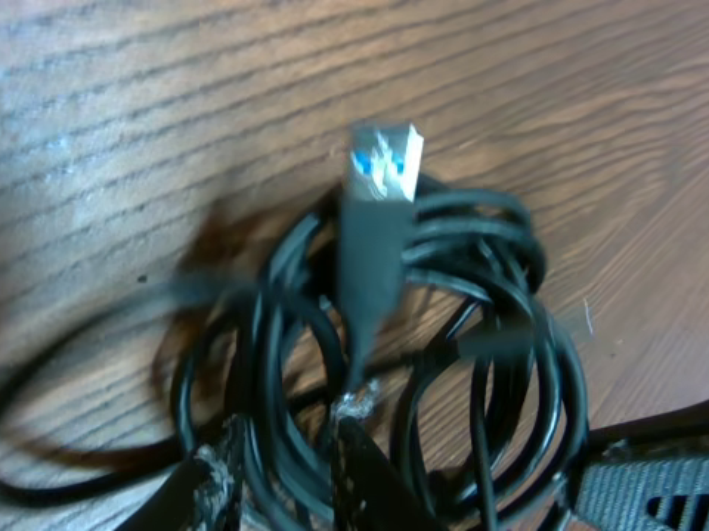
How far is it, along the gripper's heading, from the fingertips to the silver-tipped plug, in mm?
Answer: 46
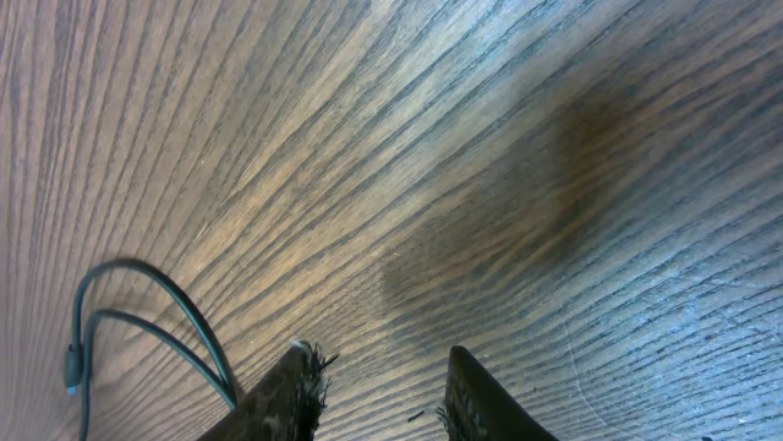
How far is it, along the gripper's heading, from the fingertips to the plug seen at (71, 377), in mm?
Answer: 124
